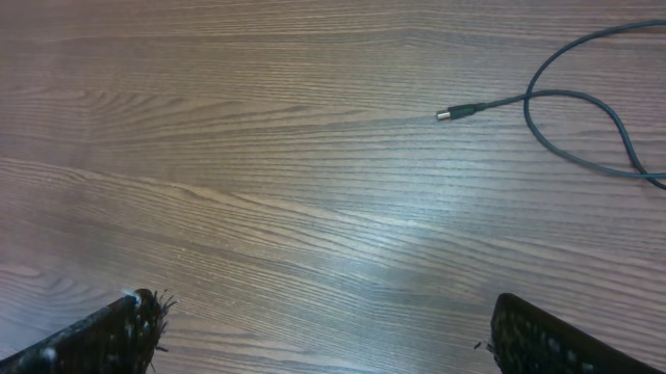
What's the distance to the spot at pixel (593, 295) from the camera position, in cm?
31.4 cm

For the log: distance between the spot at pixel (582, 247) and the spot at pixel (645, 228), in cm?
5.5 cm

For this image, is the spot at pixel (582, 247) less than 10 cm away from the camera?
no

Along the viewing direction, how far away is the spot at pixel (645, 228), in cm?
30.9 cm

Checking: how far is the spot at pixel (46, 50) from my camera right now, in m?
0.558 m

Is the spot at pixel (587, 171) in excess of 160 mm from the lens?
yes

